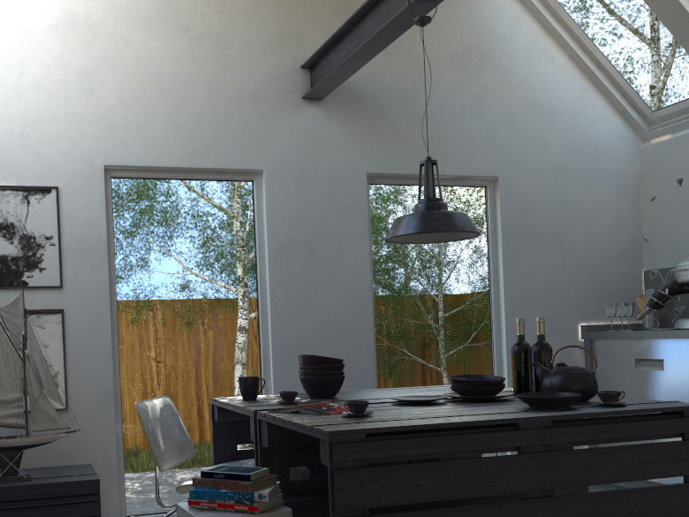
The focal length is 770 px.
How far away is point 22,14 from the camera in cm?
437

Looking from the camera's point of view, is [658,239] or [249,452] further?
[658,239]

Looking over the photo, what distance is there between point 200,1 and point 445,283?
93.5 inches

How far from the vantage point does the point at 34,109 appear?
14.2ft

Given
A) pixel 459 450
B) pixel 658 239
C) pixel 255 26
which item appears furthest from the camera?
pixel 658 239

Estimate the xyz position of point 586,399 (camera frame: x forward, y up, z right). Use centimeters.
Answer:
(314, -56, 94)

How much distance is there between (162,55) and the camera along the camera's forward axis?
4671mm

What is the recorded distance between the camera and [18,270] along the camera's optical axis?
13.7 ft

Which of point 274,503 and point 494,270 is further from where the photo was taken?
point 494,270

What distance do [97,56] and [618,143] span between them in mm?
3681

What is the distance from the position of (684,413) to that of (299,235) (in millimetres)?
2575

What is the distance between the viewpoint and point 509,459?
2.61m

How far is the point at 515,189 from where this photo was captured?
5558 millimetres

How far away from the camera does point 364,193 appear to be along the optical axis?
5.10 meters

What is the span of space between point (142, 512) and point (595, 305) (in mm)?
3456

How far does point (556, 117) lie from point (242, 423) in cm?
328

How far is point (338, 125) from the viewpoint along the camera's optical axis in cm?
508

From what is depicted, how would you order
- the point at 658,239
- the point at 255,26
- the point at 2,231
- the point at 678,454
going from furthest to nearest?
the point at 658,239 > the point at 255,26 > the point at 2,231 > the point at 678,454

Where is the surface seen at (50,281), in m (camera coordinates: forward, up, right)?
(4.25, -0.12, -1.67)

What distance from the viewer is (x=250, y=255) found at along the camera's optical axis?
4.85 meters

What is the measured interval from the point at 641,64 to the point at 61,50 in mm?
3807

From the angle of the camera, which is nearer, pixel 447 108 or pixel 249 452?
pixel 249 452

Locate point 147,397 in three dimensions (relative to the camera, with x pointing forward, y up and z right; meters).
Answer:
(4.50, -0.83, -1.19)
